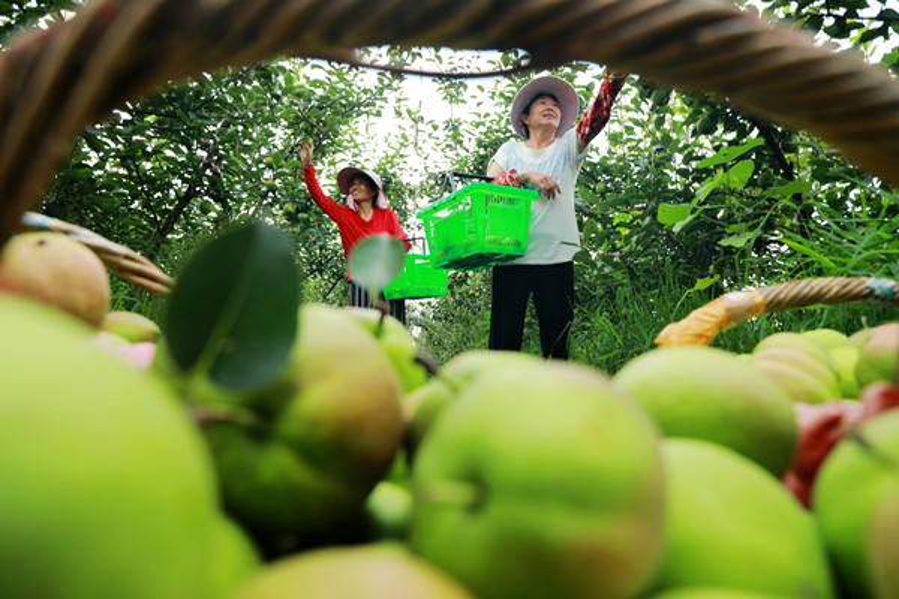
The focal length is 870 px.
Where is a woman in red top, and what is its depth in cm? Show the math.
Pixel: (357, 217)
Opposite edges: (310, 144), (405, 322)
Size in the image = sqrt((405 - 310)^2 + (322 - 144)^2) = 202 px
Physical size ≈ 112.5 cm
Depth = focal length * physical size / size in the image = 870 * 112.5 / 202 = 484.5 cm
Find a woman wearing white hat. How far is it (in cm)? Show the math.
Pixel: (547, 213)
Opposite edges: (520, 348), (559, 78)
Size in the image = sqrt((559 - 520)^2 + (348 - 78)^2) = 273 px
Physical size ≈ 114.9 cm
Depth = focal length * physical size / size in the image = 870 * 114.9 / 273 = 366.2 cm
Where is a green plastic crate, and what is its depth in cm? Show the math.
Pixel: (478, 226)
Opposite edges: (427, 241), (535, 198)
Size in the image = sqrt((535 - 427)^2 + (241 - 198)^2) = 116 px
Physical size ≈ 47.8 cm
Depth = focal length * physical size / size in the image = 870 * 47.8 / 116 = 358.5 cm
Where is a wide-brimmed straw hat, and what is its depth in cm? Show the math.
Pixel: (541, 90)
Opposite edges: (511, 111), (576, 95)
Size in the image = sqrt((576 - 511)^2 + (111 - 95)^2) = 67 px
Physical size ≈ 29.9 cm
Depth = focal length * physical size / size in the image = 870 * 29.9 / 67 = 388.3 cm
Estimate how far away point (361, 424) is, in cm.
127.4
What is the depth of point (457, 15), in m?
1.335
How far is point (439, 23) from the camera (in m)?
1.338
